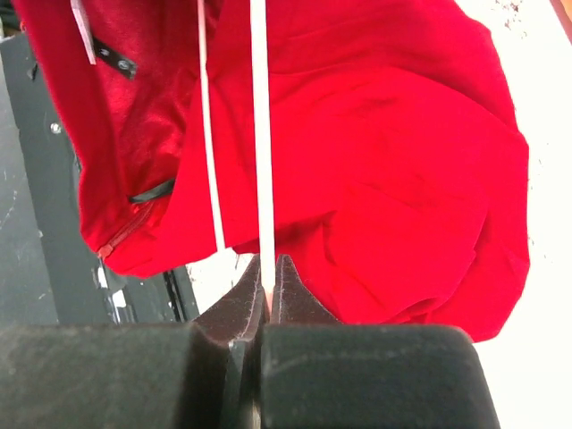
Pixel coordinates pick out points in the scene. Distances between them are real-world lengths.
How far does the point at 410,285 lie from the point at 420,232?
4.2 centimetres

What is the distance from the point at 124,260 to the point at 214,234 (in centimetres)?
7.5

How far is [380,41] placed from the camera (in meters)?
0.281

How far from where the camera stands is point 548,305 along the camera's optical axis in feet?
0.969

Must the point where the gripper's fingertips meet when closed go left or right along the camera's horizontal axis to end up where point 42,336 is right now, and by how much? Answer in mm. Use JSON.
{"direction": "left", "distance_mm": 18}

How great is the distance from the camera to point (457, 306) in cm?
28.3

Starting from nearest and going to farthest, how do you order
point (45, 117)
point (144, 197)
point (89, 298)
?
point (144, 197) < point (89, 298) < point (45, 117)

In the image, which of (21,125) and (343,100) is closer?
(343,100)

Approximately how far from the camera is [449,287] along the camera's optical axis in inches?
10.33

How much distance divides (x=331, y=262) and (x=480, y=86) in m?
0.192

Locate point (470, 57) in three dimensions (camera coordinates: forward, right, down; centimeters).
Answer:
(28.5, 15.0, -13.1)

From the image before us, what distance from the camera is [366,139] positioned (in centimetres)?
28.2

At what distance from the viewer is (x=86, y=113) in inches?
9.66

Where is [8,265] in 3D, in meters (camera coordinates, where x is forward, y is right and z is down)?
(0.378, -0.305, 0.054)

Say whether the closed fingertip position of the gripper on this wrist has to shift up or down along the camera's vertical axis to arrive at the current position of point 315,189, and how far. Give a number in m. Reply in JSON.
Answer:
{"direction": "up", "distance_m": 0.041}

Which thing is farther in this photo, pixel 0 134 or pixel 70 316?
pixel 0 134

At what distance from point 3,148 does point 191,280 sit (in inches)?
10.93

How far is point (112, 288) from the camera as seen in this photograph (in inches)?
14.05

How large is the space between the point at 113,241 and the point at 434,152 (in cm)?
26.2

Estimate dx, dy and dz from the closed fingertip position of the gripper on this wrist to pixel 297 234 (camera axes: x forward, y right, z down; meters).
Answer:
(0.134, 0.013, -0.005)

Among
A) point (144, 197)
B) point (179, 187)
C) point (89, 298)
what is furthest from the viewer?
point (89, 298)

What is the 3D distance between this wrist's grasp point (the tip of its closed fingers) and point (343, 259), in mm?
134

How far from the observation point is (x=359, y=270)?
26.8 centimetres

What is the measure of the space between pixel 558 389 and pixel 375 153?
0.246 meters

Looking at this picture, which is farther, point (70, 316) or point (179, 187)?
point (70, 316)

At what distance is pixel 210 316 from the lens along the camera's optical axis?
8.3 cm

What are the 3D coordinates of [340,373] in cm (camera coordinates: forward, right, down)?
(3.1, 0.5, 1.4)
